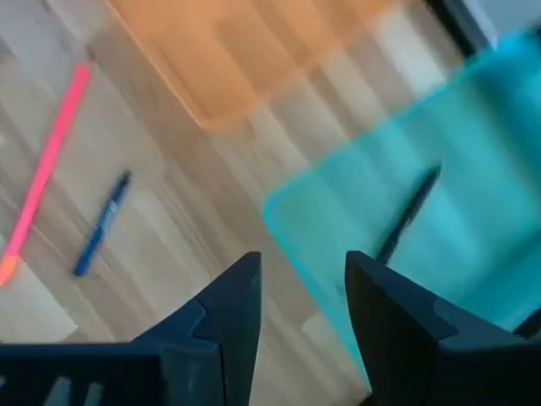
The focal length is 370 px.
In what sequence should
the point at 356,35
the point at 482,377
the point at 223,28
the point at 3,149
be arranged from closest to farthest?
the point at 482,377
the point at 3,149
the point at 223,28
the point at 356,35

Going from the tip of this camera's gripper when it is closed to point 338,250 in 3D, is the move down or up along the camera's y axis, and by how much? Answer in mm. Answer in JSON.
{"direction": "down", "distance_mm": 23}

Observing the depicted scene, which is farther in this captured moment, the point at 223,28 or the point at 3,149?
the point at 223,28

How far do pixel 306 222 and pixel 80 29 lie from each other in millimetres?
238

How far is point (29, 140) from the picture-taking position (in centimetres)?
27.7

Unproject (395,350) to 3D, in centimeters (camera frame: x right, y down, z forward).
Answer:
(2.6, 3.0, 7.4)

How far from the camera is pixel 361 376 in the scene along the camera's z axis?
0.319 metres

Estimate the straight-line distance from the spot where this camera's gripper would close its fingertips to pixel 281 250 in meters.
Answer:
0.202

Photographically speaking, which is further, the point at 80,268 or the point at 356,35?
the point at 356,35

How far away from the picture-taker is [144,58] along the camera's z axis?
0.965ft

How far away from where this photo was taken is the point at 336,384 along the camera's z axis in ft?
1.032

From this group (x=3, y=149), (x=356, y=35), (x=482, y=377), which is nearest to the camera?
(x=482, y=377)

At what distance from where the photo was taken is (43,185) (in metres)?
0.276

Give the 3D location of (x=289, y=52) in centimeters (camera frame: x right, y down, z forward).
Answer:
(1.6, -13.0, 31.6)

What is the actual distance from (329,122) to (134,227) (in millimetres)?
186

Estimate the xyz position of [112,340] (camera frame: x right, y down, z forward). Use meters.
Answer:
(-0.123, 0.106, 0.283)

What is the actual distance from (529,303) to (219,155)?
0.970 feet

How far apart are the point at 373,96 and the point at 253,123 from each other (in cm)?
11.3

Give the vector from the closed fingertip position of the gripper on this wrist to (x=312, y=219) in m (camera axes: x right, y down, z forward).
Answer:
(0.025, -0.005, 0.206)

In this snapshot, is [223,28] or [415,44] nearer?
[223,28]

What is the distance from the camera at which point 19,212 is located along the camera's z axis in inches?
10.75

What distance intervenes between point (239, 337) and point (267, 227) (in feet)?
0.790

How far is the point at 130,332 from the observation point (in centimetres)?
28.5

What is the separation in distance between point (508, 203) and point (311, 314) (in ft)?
0.721

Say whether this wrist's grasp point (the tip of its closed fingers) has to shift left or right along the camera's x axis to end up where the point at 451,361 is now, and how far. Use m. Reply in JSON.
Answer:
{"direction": "right", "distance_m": 0.016}

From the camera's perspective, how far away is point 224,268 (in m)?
0.301

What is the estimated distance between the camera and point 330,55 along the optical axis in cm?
32.3
